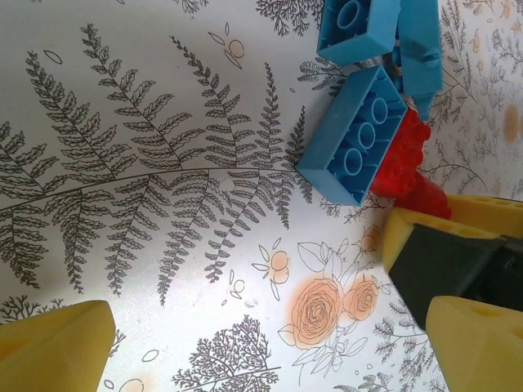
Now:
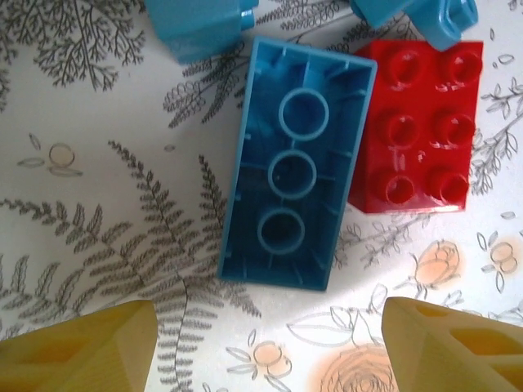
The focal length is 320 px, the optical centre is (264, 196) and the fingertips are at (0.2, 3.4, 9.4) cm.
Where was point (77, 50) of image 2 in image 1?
[277, 4]
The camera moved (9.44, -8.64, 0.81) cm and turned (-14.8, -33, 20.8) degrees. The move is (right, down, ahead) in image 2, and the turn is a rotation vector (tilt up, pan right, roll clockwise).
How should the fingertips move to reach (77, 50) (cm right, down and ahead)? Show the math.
In image 1: (277, 4)
Lens distortion: small
Corrected for the turn = (277, 4) rotated by (14.8, 33, -20.8) degrees = (387, -208)
Shift in x = 387 - 77 = 310 px
Pixels from centre = 387 - 264 = 123 px
Depth = (focal length · move right - pixels from centre · move ahead) / shift = (320 · 9.44 - 123 · 0.81) / 310 = (3020.8 - 99.63) / 310 = 2921.17 / 310 = 9.4 cm
Right of the camera = (x - centre x) · depth / focal length = (77 - 264) · 9.4 / 320 = -5.5 cm
Down from the camera = (y - centre y) · depth / focal length = (50 - 196) · 9.4 / 320 = -4.3 cm
Offset = (right, down, depth) - fingertips = (-5.5, -4.3, 9.4) - (0.2, 3.4, 9.4) = (-5.7, -7.7, 0.0) cm
Between the fingers? no
